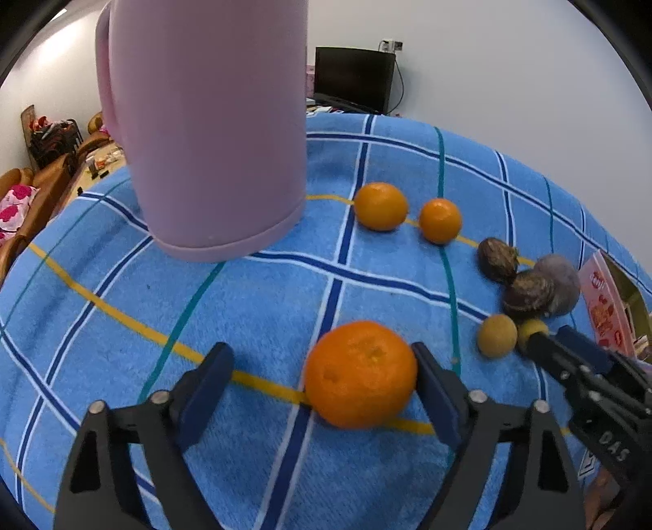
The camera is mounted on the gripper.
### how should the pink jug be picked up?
by its side handle, keeping it upright

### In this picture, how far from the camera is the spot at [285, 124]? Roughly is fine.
About 0.12 m

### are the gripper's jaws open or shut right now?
open

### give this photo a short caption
fruit and a pink jug on a blue plaid cloth

